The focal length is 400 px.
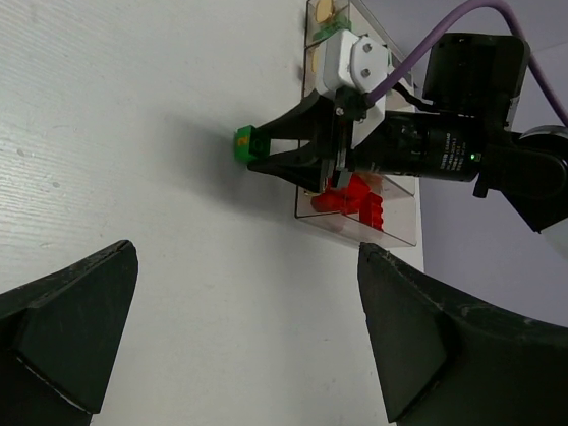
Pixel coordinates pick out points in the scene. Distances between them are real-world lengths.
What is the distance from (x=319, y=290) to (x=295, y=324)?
0.063m

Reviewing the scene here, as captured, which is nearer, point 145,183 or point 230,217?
point 145,183

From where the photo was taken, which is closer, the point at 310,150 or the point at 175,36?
the point at 310,150

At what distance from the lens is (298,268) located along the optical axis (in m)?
0.471

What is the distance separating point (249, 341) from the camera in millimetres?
394

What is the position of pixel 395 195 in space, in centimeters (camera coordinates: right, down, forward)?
(16.9, -2.7, 62.1)

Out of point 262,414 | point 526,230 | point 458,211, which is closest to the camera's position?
point 262,414

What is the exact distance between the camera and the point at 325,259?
518mm

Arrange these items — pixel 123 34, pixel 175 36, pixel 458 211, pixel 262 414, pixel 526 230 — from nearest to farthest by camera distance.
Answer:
pixel 123 34
pixel 175 36
pixel 262 414
pixel 526 230
pixel 458 211

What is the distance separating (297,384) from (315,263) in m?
0.140

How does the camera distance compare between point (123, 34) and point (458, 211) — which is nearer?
point (123, 34)

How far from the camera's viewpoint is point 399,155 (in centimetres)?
31.5

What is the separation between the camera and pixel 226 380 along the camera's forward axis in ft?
1.194

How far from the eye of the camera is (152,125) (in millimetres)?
330

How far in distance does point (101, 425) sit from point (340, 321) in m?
0.327

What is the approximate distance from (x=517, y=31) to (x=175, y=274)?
0.326m

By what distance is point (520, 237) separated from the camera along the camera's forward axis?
2.466 feet

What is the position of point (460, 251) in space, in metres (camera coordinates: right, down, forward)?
(0.347, 0.076, 0.807)

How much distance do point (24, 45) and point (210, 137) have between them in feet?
0.551

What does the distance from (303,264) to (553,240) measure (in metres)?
0.250

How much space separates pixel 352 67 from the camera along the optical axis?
0.850ft

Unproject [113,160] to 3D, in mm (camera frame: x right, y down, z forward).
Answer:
(-131, -41, 298)

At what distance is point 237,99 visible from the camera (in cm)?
41.9
